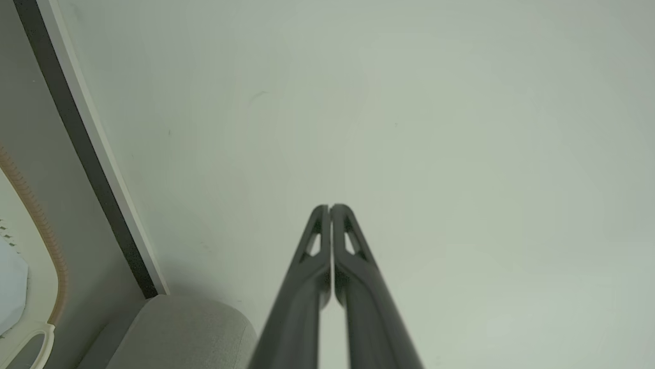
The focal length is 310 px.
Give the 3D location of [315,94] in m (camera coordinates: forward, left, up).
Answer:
(0.538, 0.022, 0.154)

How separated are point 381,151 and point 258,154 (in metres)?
0.24

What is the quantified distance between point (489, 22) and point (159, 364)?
2.641 ft

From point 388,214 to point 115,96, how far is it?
572 mm

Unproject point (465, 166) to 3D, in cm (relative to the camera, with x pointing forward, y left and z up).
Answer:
(60.8, -26.7, 3.4)

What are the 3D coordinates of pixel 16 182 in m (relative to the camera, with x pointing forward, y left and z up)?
(0.335, 0.355, 0.002)

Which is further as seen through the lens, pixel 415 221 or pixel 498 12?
pixel 415 221

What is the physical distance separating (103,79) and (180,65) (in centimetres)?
14.7

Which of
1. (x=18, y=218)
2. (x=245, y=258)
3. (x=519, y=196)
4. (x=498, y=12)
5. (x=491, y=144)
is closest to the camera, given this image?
(x=18, y=218)

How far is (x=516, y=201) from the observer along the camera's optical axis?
25.48 inches

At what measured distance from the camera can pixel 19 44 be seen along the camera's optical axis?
0.48 m

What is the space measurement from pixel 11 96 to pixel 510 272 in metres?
1.06

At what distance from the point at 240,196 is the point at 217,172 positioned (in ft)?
0.23

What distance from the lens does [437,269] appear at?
2.487 ft

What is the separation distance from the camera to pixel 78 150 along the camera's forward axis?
59.9 centimetres

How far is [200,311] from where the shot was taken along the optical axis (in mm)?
655

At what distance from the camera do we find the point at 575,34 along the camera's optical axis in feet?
1.57

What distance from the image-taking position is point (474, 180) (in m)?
0.62

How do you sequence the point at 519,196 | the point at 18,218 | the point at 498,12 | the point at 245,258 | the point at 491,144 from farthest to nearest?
the point at 245,258 > the point at 519,196 > the point at 491,144 > the point at 498,12 > the point at 18,218

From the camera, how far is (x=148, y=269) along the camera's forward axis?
766 millimetres

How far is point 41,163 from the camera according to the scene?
0.53 meters

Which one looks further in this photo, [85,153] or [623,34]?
[85,153]

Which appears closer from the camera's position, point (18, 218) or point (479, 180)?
point (18, 218)
